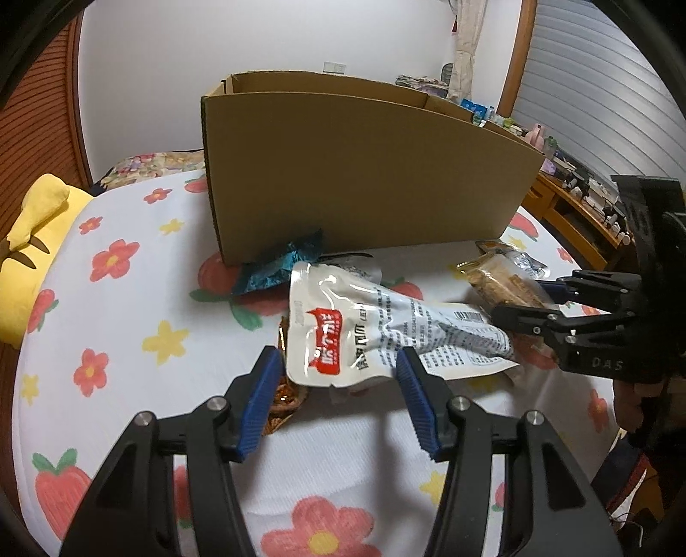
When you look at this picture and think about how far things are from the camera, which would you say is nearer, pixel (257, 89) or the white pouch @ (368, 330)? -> white pouch @ (368, 330)
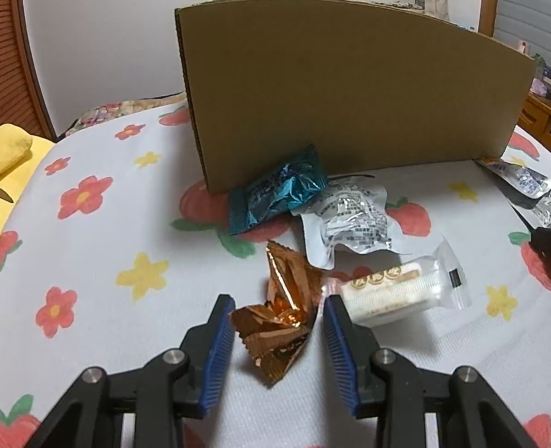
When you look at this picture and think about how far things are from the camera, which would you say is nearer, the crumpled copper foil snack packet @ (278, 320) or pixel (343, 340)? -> pixel (343, 340)
